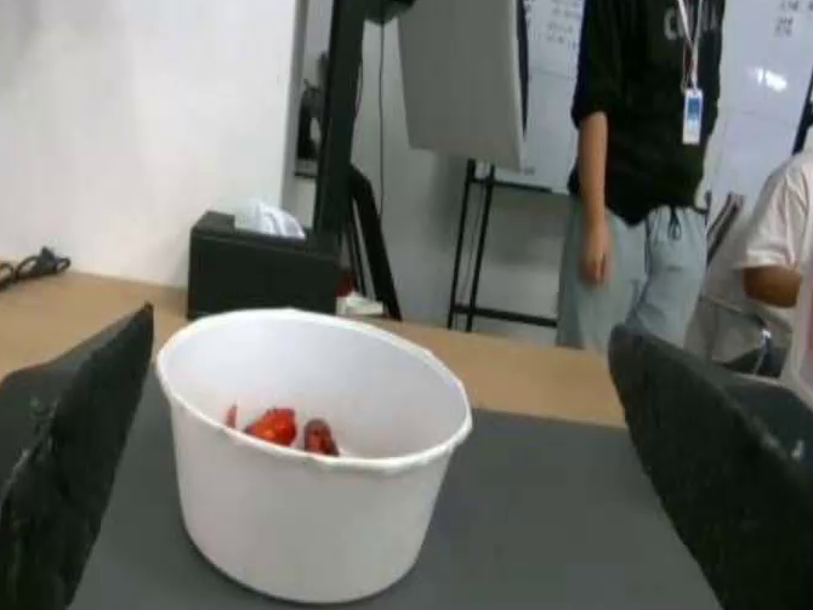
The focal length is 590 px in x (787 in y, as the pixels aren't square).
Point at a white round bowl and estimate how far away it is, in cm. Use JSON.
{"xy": [312, 471], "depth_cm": 35.2}
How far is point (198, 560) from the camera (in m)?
0.42
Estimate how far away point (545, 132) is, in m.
2.82
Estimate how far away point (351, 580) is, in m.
0.39
